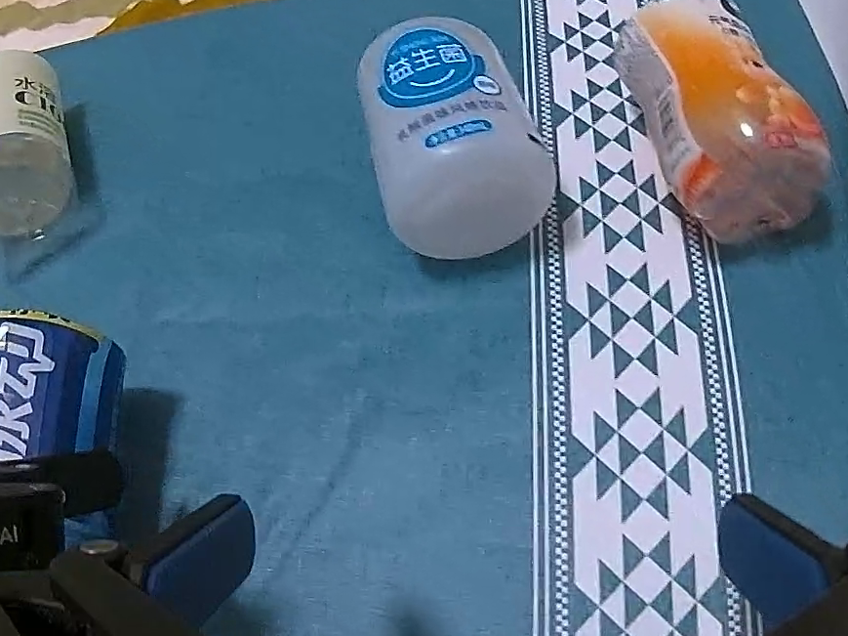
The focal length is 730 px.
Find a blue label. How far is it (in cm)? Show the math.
Pixel: (429, 66)
Endpoints: (382, 77), (472, 53)
Apparent span = √((472 - 382)² + (77 - 53)²) = 93 px
Actual span ≈ 3.3 cm
Depth = focal length · actual span / apparent span = 730 · 3.3 / 93 = 25.9 cm
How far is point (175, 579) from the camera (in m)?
0.098
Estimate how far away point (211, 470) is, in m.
0.246
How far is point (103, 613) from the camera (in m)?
0.071
